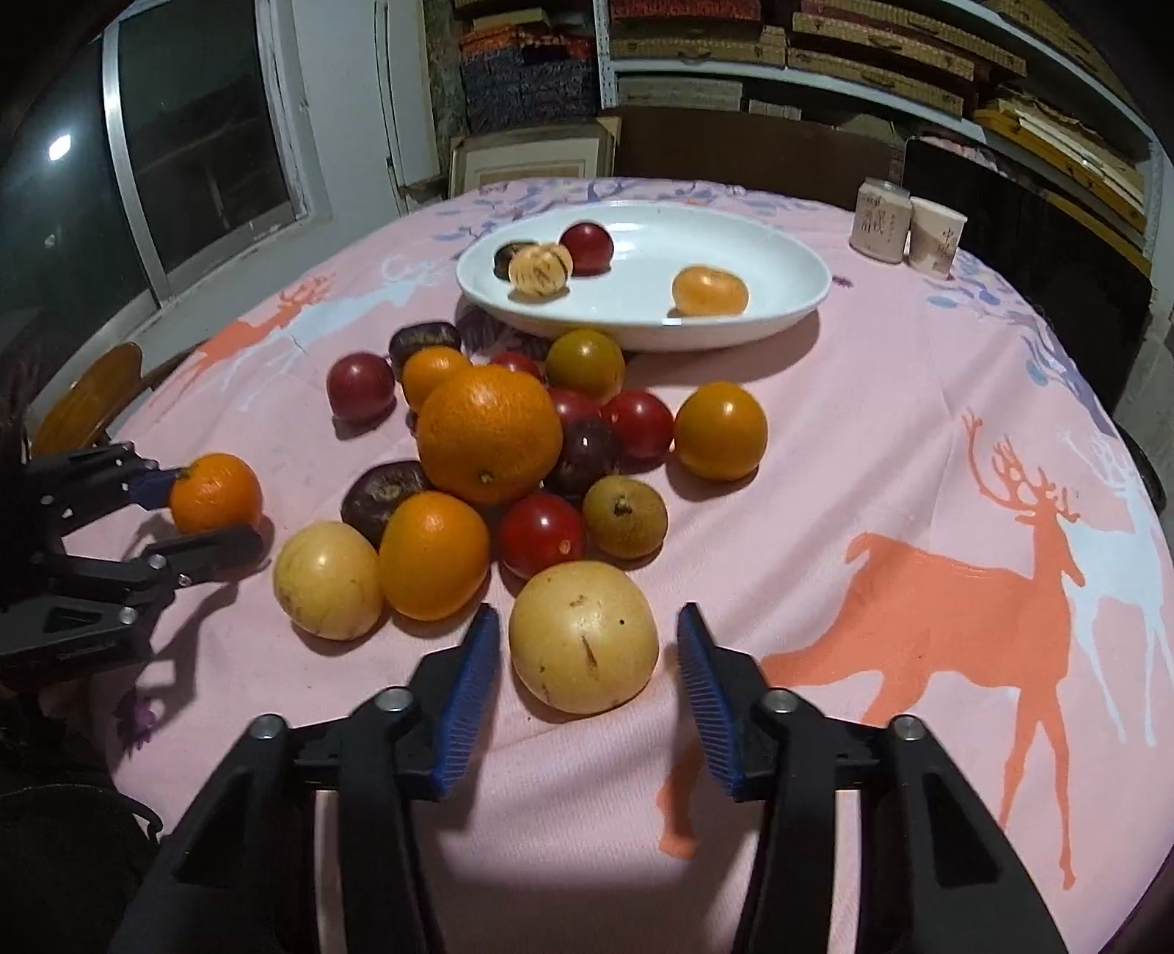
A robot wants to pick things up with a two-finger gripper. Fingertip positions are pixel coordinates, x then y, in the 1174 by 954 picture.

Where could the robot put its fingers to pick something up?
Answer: [[477, 665], [685, 630]]

